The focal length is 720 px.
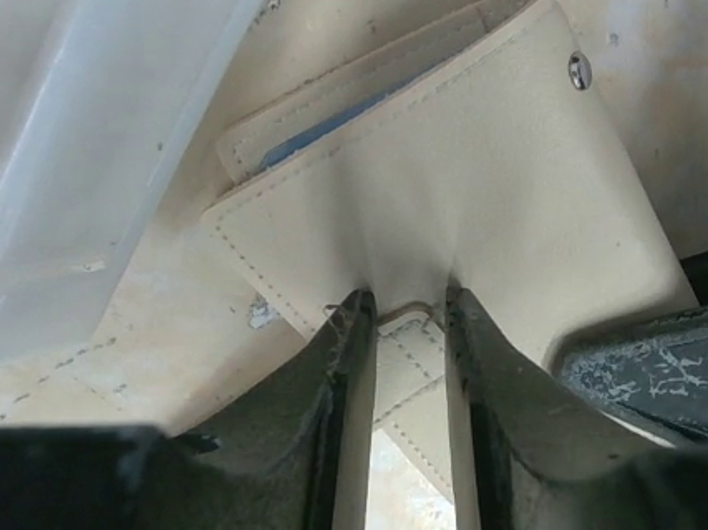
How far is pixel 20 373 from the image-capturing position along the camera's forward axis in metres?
0.158

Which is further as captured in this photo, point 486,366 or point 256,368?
point 256,368

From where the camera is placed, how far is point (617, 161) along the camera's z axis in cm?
13.7

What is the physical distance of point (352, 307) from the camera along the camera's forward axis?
0.133 meters

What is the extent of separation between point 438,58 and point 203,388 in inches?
3.56

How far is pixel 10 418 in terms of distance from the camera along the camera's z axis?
6.40 inches

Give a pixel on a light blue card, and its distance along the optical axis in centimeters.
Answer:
[330, 125], 14.3 centimeters

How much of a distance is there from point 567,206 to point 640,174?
1.52 inches

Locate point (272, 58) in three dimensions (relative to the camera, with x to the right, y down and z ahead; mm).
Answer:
(-16, -40, 138)

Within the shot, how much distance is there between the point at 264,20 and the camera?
134 mm

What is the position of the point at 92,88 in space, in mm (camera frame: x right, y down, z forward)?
(-33, -23, 93)

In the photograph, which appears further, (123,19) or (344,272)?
(344,272)

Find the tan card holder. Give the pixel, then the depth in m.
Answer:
[489,173], 0.136 m

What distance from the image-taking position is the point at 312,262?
5.82 inches

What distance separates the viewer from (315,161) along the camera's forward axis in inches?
5.42

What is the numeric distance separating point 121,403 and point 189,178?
56 mm

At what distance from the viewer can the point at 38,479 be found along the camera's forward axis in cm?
3.4

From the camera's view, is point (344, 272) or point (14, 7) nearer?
point (14, 7)

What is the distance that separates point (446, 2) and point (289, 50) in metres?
0.033
